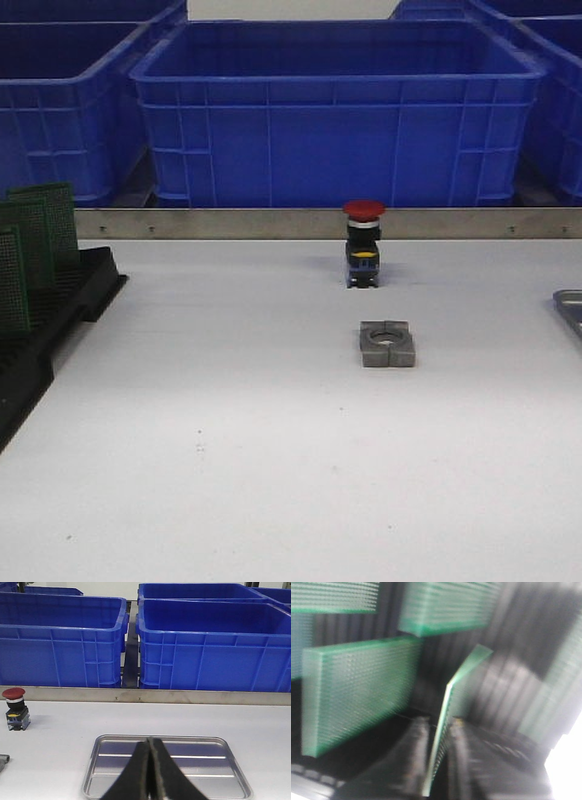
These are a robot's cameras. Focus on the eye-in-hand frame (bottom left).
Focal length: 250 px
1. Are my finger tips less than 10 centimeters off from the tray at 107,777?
No
